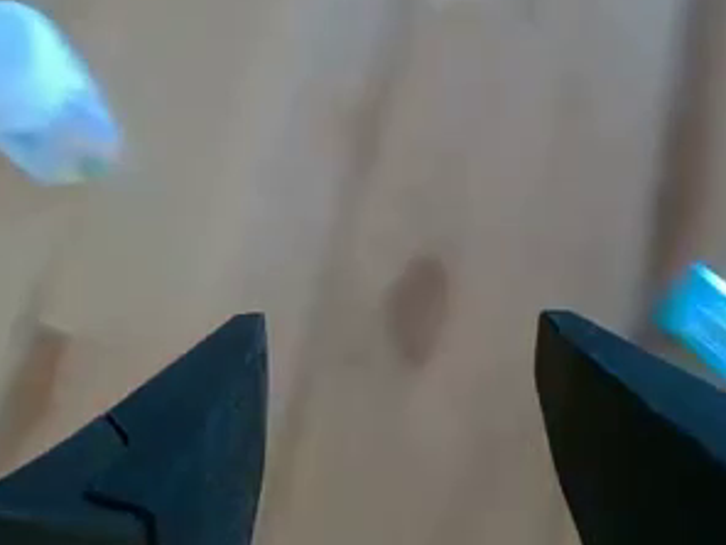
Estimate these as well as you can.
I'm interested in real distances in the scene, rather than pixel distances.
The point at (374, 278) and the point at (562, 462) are 15.2 centimetres apart.
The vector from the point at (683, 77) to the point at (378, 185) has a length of 11.0 centimetres.
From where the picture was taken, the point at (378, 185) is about 25.5 centimetres away.
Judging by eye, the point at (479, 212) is 25.3 centimetres from the camera.
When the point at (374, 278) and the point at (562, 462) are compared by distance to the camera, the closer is the point at (562, 462).
